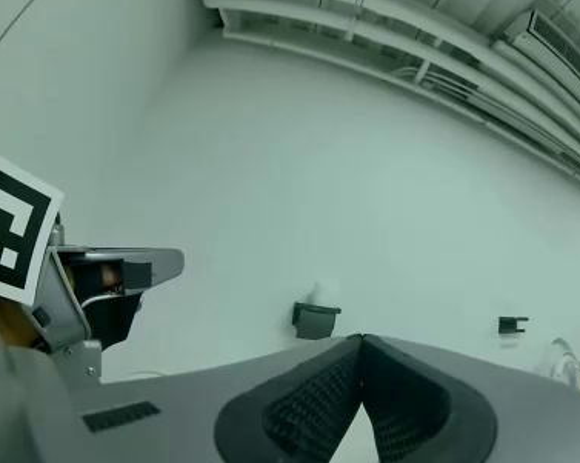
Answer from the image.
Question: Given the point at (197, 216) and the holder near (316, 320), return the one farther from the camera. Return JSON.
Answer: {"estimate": "point at (197, 216)"}

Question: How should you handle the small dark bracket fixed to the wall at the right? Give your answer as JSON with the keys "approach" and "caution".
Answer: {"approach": "move in slowly and touch it gently", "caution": "do not pull hard, as it looks attached to the wall"}

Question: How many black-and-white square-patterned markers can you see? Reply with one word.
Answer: One

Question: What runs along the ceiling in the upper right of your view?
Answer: Several long pipes run along the ceiling there.

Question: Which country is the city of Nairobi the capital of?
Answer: Nairobi is the capital of Kenya.

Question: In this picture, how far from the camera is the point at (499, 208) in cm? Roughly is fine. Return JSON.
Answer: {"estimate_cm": 108}

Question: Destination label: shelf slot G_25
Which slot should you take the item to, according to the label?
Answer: Shelf slot G_25

